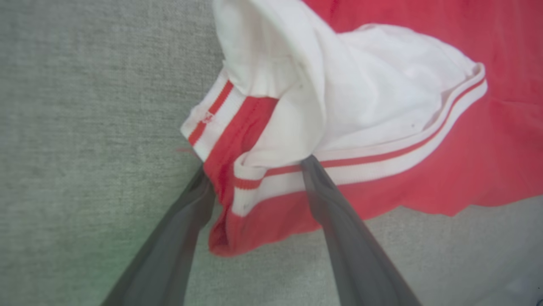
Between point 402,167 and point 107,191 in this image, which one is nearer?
point 107,191

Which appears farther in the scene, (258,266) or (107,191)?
(258,266)

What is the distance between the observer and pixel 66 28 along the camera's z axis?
0.247 ft

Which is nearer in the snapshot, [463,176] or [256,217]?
[256,217]

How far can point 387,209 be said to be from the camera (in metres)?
0.124

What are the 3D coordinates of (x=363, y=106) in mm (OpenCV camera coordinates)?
(44, -18, 98)

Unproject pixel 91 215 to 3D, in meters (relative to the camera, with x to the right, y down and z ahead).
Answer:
(-0.073, 0.029, 0.082)

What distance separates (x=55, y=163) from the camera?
77 mm

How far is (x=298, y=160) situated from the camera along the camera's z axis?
9.9 cm

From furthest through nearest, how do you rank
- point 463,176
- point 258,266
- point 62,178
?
point 463,176
point 258,266
point 62,178

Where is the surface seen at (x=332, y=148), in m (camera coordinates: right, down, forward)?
(0.032, 0.002, 0.109)

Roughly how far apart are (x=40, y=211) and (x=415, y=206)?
0.640 feet

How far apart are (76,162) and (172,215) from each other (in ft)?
0.157

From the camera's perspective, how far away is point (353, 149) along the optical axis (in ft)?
0.365

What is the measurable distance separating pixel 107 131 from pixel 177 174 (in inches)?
1.26

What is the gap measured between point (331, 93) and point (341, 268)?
0.067 m

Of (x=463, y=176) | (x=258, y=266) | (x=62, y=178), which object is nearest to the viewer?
(x=62, y=178)

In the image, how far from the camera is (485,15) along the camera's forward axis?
0.460 ft

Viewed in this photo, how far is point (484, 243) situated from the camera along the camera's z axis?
0.174m

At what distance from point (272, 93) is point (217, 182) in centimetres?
4.6

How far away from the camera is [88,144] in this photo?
8.0 cm

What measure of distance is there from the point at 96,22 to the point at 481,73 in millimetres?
219

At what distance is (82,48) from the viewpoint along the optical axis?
0.077 meters
